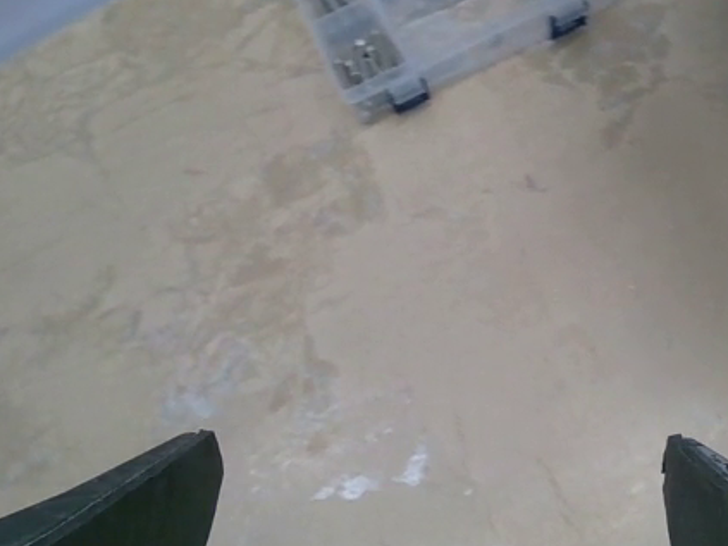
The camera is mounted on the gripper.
the surface at (x=95, y=403) camera range	19.6in.
camera range to the surface at (x=284, y=183)	20.5in.
depth at the surface at (x=233, y=223)	20.5in.
the surface at (x=708, y=159) camera distance	17.2in.
camera proximity the surface at (x=481, y=195) vs the surface at (x=221, y=128)	The surface at (x=481, y=195).
camera depth of the surface at (x=682, y=176)	17.2in.
measured distance the surface at (x=221, y=128) to the surface at (x=233, y=223)	3.1in.
est. distance the surface at (x=95, y=403) to the surface at (x=284, y=183)	7.4in.
